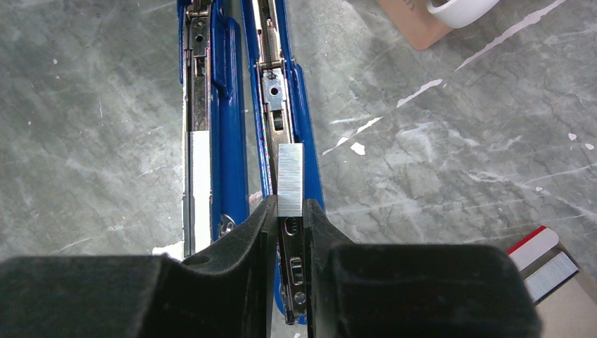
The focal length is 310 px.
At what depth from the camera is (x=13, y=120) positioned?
0.667 ft

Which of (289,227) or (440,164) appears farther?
(440,164)

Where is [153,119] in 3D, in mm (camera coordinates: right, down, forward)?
(-96, -31, 195)

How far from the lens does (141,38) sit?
197mm

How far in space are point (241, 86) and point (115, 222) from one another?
11.9cm

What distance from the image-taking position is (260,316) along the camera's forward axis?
0.081 meters

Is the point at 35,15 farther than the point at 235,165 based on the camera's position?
Yes

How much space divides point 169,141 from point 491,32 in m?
0.207

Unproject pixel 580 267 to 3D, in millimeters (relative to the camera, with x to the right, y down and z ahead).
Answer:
(149, 54, 163)

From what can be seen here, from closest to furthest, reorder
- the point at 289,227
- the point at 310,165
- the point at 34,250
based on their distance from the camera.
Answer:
the point at 289,227, the point at 310,165, the point at 34,250

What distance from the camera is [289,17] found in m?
0.190

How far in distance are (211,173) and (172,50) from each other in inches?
3.67

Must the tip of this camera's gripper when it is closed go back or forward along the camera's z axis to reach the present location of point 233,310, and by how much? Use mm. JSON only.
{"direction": "back", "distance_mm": 94}

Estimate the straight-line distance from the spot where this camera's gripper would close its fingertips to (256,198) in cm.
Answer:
4.5

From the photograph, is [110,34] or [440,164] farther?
[110,34]

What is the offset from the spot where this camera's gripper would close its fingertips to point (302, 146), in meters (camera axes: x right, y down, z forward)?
(0.005, -0.029, -0.003)

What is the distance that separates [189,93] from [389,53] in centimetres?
11.9

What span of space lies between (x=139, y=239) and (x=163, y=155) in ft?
0.180

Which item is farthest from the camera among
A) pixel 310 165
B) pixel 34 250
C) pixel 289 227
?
pixel 34 250

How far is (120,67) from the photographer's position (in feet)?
0.650

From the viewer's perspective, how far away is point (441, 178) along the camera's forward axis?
0.179m

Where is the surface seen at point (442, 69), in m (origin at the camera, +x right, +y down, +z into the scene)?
(0.082, -0.058, 0.181)

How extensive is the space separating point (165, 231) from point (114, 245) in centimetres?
3.6

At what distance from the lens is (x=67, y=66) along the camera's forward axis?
0.661 ft

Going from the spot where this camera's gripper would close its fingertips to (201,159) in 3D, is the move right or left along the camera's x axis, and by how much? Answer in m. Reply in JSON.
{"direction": "left", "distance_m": 0.048}

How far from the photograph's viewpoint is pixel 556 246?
0.165m

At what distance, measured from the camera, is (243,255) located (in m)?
0.078
